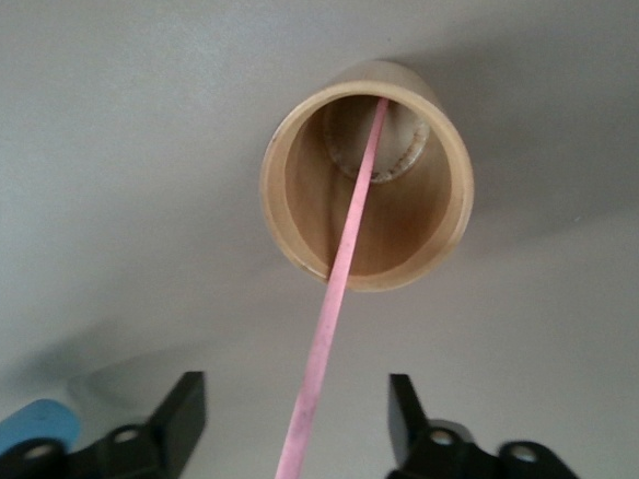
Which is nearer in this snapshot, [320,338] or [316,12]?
[320,338]

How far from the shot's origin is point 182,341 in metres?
0.377

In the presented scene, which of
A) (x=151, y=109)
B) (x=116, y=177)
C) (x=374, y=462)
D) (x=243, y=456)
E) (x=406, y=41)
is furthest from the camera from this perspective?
(x=243, y=456)

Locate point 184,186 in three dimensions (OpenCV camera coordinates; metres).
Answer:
(-0.098, -0.038, 0.308)

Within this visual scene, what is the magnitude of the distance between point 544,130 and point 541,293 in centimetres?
11.9

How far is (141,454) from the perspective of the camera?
10.5 centimetres

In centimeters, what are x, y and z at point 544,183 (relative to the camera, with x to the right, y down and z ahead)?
(14.4, -3.6, 26.8)

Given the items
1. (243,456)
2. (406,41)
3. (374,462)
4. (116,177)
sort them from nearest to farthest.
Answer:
(406,41), (116,177), (374,462), (243,456)

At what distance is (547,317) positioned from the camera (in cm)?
31.1

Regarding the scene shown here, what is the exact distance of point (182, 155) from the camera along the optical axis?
297 mm

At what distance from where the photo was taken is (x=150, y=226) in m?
0.328

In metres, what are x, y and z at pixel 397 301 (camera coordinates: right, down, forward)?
(0.060, 0.047, 0.324)

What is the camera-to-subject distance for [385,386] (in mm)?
364

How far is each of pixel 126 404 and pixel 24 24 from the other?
34.0cm

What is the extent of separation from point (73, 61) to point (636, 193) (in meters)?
0.373

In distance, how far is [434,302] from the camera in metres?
0.319

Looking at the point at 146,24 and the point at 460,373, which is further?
the point at 460,373

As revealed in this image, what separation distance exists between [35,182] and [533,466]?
0.365 metres

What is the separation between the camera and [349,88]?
0.139m

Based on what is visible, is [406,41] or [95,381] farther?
[95,381]

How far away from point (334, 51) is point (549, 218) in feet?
0.579

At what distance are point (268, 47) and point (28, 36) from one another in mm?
160

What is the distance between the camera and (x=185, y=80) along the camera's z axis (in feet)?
0.897
